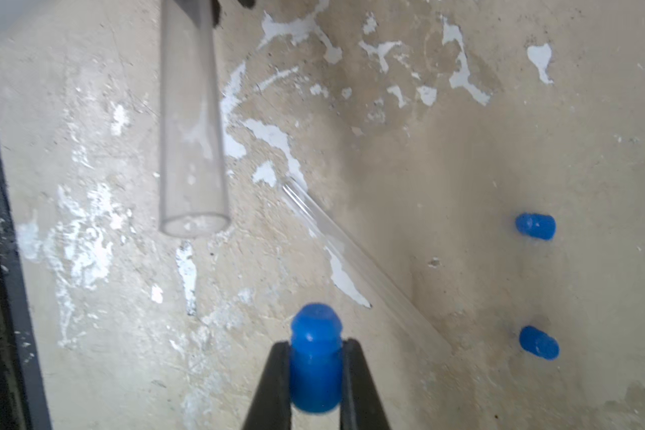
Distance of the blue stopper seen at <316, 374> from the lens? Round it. Approximately 8cm.
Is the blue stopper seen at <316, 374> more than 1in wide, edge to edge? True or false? false
